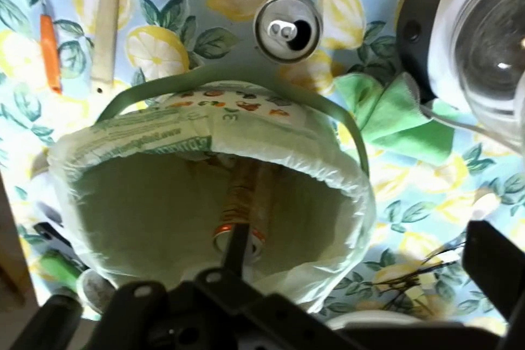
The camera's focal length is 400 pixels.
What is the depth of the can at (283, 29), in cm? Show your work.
Actual size: about 5.4 cm
Endpoints: (257, 43), (318, 12)
Apparent size = sqrt((318 - 257)^2 + (43 - 12)^2) = 68 px
Distance = focal length * actual size / apparent size = 400 * 5.4 / 68 = 31.8 cm
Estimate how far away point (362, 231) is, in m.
0.349
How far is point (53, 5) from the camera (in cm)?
47.1
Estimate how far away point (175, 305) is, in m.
0.111
